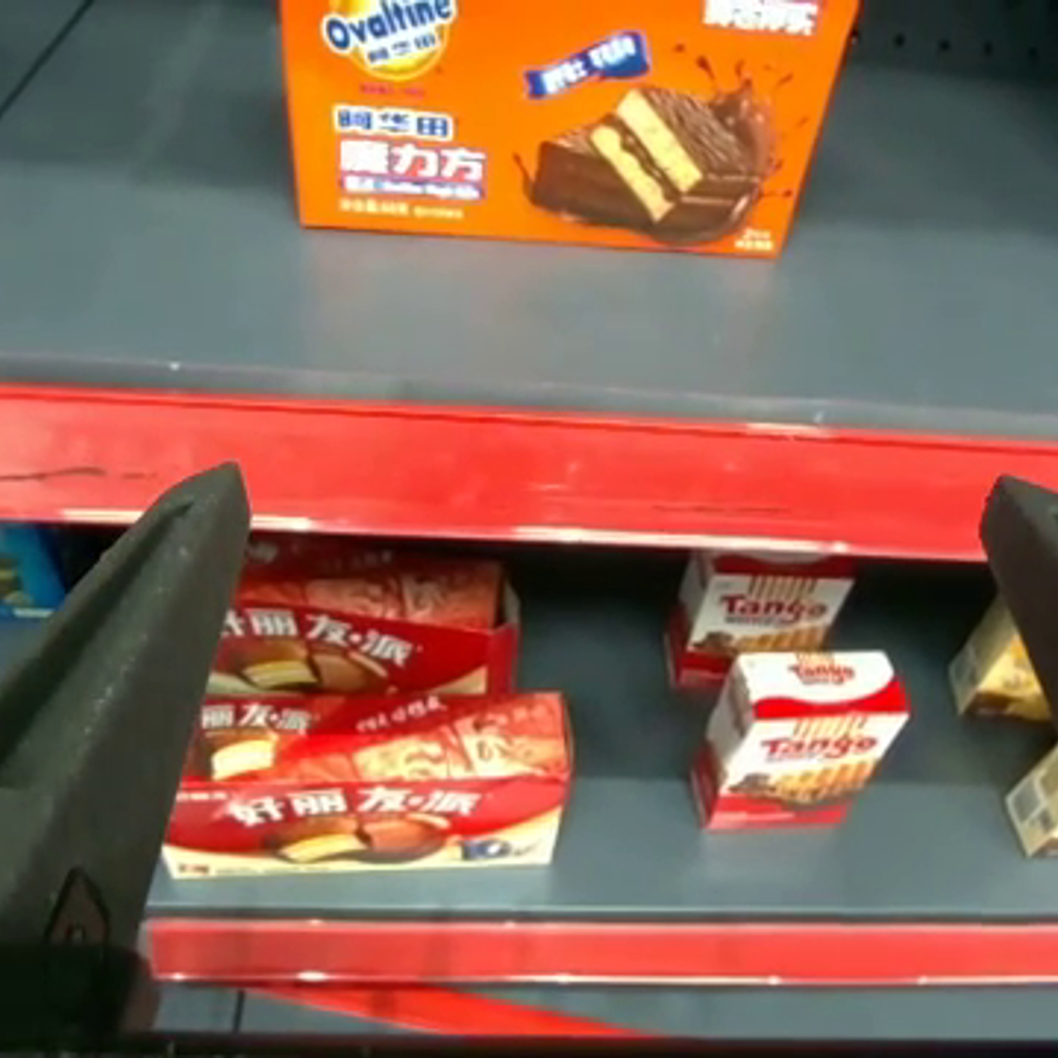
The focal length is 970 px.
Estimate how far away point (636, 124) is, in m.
0.324
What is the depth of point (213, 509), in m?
0.110
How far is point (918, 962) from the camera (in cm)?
65.2
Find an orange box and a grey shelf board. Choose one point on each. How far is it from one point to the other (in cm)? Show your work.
Orange box: pixel (601, 121), depth ≈ 32.3 cm
Grey shelf board: pixel (974, 307), depth ≈ 35.4 cm
Difference in the image plane ≈ 14.9 cm
Depth difference = 35.4 - 32.3 = 3.1 cm
Straight-line distance = √(difference in the image plane² + depth difference²) = √(14.9² + 3.1²) = 15.2 cm
